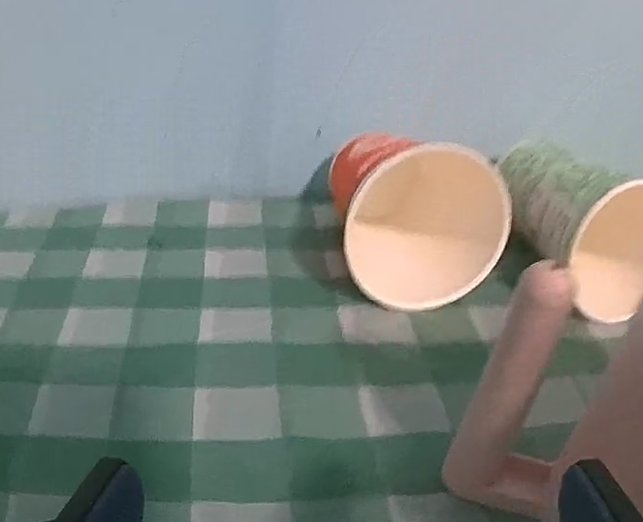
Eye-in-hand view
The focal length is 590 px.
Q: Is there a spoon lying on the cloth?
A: No, there isn't one.
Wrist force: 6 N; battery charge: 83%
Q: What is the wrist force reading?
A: 6 N
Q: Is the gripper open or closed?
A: The gripper looks open.
Q: I want the one farther from the camera, pixel (165, 369) or pixel (540, 149).
A: pixel (540, 149)
Q: How much farther off is pixel (419, 318) than pixel (12, 427) (millimeters)?
A: 87
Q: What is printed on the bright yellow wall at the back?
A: The wall is pale blue, not yellow, and looks plain.
Q: Relative to the camera, is the spot near (508, 382) farther off than the green checked tablecloth near (66, 346)? (Y/N)
A: N.
